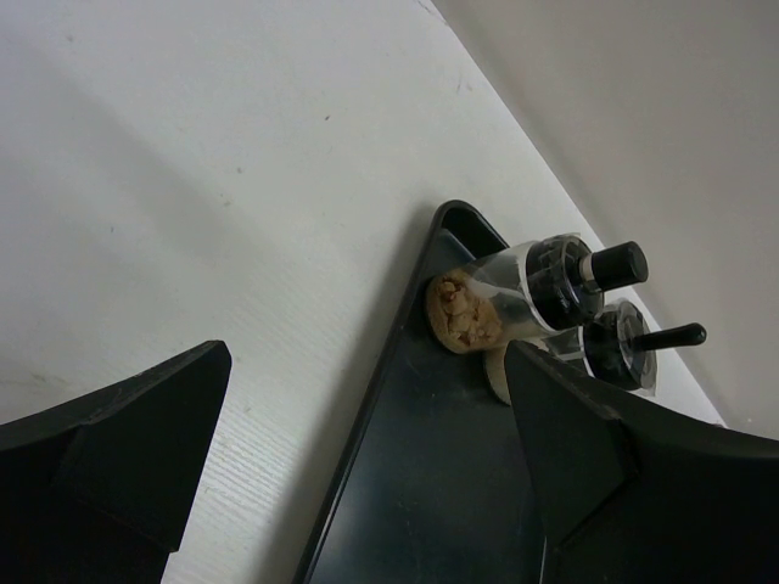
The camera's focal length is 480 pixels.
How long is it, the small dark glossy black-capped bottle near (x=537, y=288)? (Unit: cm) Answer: I'd say 14.0 cm.
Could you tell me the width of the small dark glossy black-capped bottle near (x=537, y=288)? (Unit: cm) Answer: roughly 5.9 cm
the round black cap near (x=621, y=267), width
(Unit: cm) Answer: Just about 2.8 cm.
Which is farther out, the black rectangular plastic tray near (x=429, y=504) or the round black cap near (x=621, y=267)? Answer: Farther: the black rectangular plastic tray
